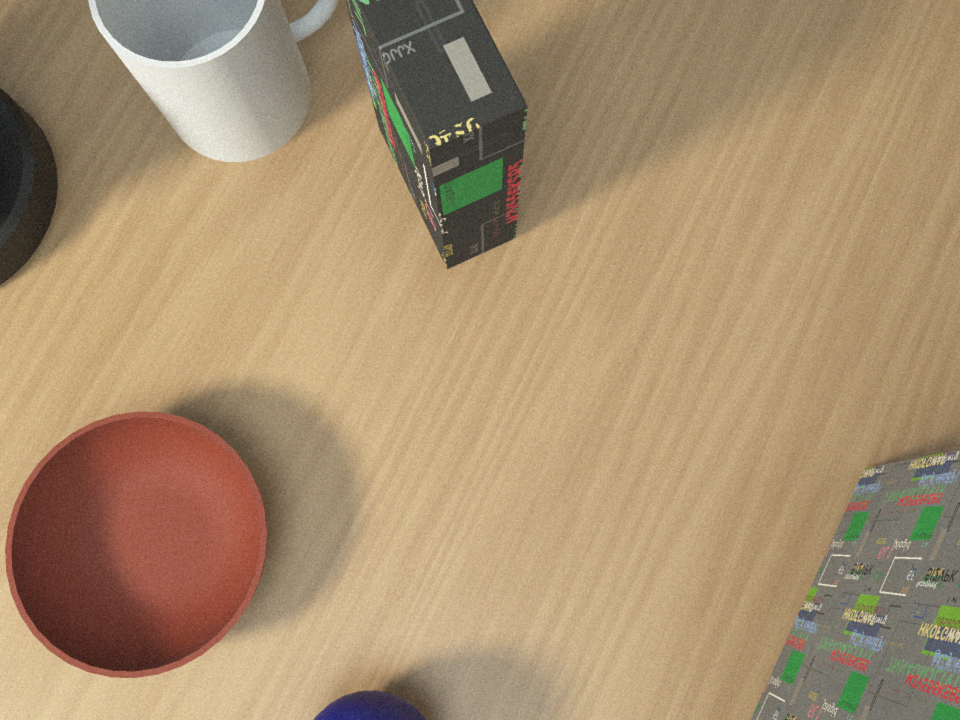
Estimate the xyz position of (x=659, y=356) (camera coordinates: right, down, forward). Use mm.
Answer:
(96, -2, 502)

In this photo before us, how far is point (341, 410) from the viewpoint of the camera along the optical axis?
1.634ft

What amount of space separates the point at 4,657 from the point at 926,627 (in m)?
0.430

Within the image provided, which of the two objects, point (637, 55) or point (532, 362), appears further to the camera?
point (637, 55)

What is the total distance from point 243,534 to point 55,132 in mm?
255

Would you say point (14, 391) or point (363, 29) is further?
point (14, 391)

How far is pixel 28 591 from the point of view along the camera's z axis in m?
0.453

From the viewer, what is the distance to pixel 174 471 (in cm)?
48.7

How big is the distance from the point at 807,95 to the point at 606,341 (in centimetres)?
18.5

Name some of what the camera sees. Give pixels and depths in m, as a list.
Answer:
- box (446,117): 0.357 m

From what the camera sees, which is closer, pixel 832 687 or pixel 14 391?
pixel 832 687

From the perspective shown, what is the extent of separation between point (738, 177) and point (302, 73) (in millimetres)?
247

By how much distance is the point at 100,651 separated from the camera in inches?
17.84

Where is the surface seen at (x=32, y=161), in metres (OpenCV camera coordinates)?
(-0.236, -0.105, 0.493)

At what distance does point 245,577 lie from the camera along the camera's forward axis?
1.524 ft

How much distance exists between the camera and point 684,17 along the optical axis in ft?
1.771

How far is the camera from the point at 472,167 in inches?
15.40

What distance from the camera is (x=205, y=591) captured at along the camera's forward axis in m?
0.476
